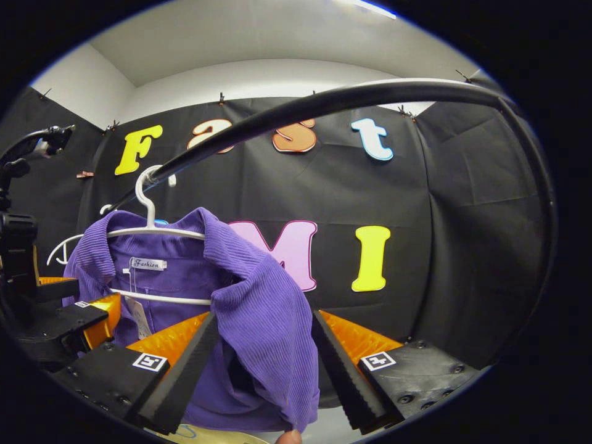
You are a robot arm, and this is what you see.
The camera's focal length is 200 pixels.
Which object lies further away from the lens, pixel <203, 306> or pixel <350, 90>? Answer: pixel <203, 306>
Which object lies further away from the lens, pixel <237, 270> or pixel <409, 323>? Answer: pixel <409, 323>
Which object lies further away from the lens, pixel <196, 128> or pixel <284, 301>? Answer: pixel <196, 128>
Please report the distance between the lens and pixel <140, 155>. Report lengths in mm. Answer: 698 millimetres
